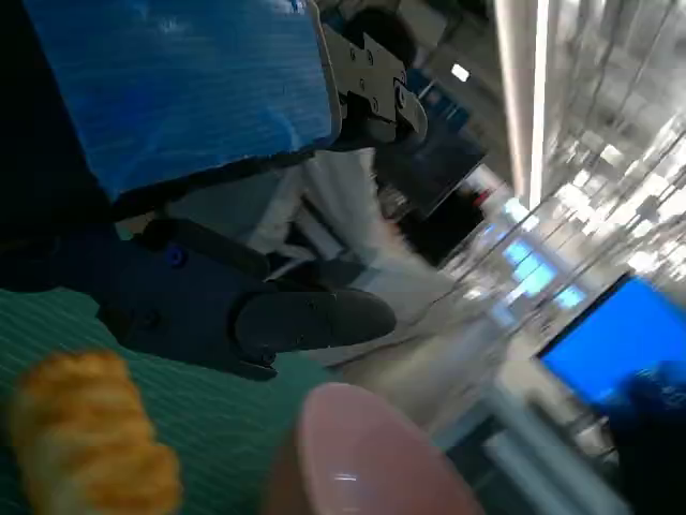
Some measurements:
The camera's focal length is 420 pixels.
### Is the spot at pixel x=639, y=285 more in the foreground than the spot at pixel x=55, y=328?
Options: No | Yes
No

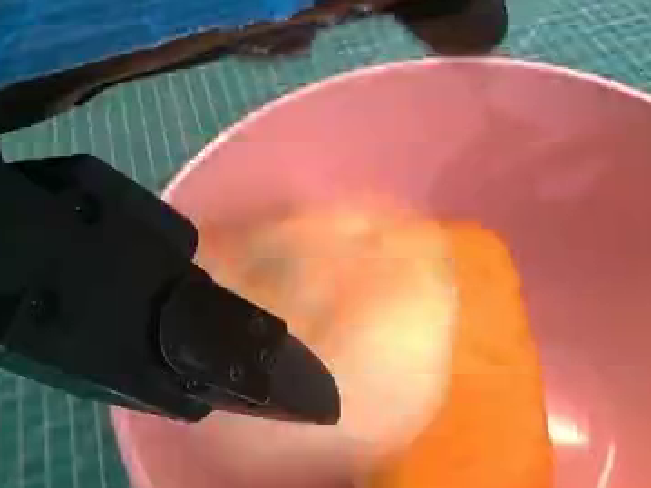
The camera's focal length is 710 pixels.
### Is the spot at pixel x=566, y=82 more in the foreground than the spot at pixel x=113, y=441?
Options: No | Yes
Yes

